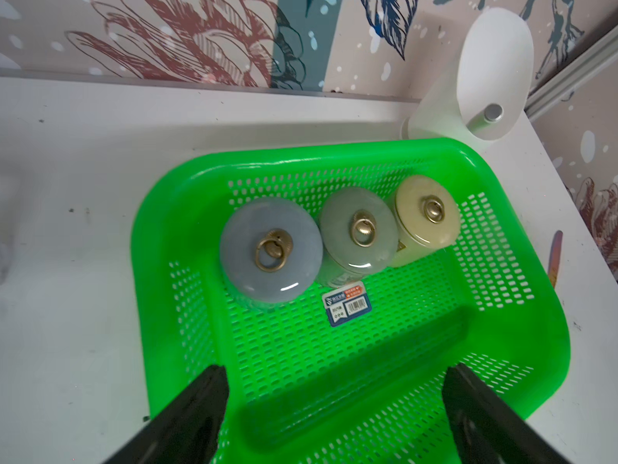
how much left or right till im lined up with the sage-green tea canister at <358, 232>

right: 1.8 cm

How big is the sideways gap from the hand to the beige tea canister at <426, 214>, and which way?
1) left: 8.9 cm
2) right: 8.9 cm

2) right: 8.9 cm

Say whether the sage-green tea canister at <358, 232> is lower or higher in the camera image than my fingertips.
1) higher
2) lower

1) higher

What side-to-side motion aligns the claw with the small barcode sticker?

right: 1.1 cm

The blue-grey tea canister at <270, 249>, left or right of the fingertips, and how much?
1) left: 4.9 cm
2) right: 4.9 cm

1) left: 4.9 cm

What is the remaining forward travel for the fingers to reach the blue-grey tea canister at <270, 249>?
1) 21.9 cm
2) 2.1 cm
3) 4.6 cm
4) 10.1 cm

4) 10.1 cm

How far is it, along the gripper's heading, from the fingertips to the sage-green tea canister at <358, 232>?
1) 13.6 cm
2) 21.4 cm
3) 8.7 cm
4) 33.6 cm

1) 13.6 cm

